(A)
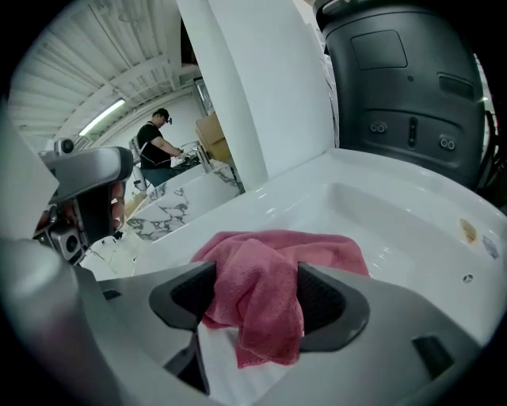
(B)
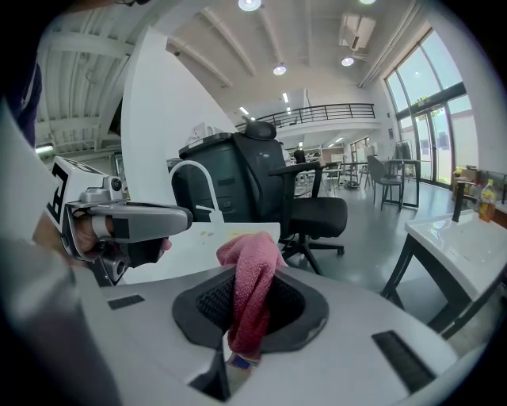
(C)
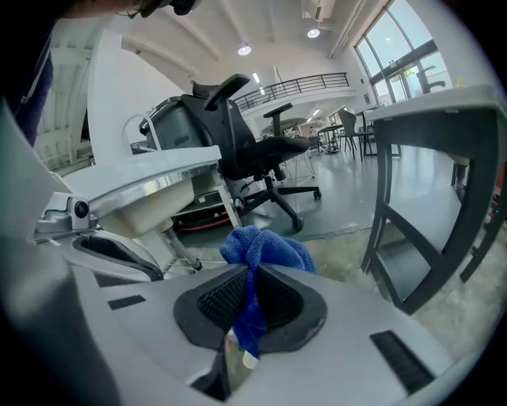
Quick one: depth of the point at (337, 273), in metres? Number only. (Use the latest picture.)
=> 0.540
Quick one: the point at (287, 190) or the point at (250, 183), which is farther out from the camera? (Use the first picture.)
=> point at (250, 183)
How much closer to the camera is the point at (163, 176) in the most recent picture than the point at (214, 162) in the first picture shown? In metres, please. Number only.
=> 0.365
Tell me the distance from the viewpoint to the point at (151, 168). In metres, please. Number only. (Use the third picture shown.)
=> 0.190
